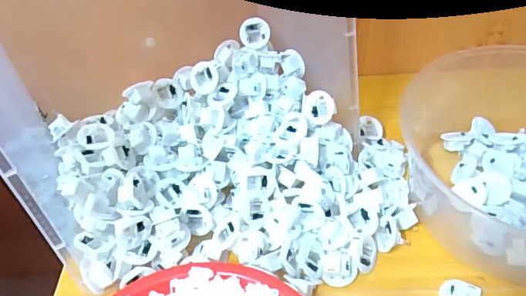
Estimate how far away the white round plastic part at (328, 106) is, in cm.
43.6
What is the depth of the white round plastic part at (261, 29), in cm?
47.4
